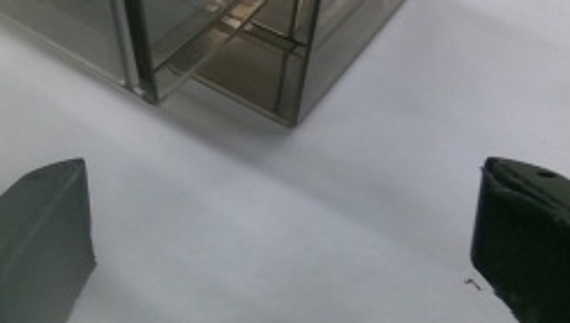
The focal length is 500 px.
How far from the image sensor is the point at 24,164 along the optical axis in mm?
165

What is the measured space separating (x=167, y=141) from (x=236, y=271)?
2.21 inches

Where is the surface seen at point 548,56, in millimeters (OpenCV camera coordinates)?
(118, -47, 237)

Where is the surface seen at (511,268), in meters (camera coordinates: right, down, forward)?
(0.037, 0.018, 0.087)

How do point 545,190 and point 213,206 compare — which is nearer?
point 545,190

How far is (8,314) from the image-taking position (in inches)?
2.45

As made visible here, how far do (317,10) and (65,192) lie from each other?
0.095 metres

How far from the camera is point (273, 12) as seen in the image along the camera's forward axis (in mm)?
157

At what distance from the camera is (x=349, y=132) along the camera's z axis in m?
0.192

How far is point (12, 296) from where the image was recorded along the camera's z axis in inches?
2.48

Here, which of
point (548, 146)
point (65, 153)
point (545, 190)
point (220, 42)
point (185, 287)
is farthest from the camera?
point (548, 146)

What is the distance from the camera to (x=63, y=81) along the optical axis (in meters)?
0.192

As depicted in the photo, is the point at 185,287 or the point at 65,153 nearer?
the point at 185,287

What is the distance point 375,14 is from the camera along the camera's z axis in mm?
210

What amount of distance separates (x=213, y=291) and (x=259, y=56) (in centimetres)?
8.0

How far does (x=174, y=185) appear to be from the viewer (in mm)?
167

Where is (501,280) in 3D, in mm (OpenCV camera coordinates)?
(37, 20, 90)

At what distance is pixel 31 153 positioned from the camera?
0.168m

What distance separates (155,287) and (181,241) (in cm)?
1.7

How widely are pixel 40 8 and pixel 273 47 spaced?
0.276 feet

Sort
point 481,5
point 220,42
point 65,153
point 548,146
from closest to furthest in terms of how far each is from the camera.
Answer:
point 220,42 → point 65,153 → point 548,146 → point 481,5

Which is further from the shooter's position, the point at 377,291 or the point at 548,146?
the point at 548,146

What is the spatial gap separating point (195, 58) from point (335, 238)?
0.270 feet
